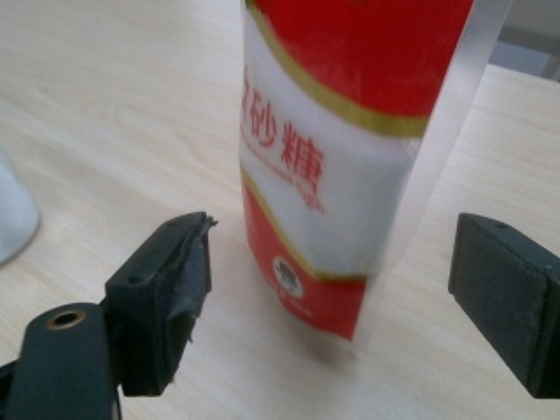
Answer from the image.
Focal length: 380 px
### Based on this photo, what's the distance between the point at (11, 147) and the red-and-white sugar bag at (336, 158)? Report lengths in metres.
0.302 metres

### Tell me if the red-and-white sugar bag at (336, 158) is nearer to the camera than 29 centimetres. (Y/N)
Y

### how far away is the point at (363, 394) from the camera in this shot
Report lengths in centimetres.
17.7 centimetres

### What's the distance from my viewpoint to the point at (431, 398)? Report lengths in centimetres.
17.6 centimetres

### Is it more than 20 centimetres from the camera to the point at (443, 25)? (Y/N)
N

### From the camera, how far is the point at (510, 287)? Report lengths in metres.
0.077 metres

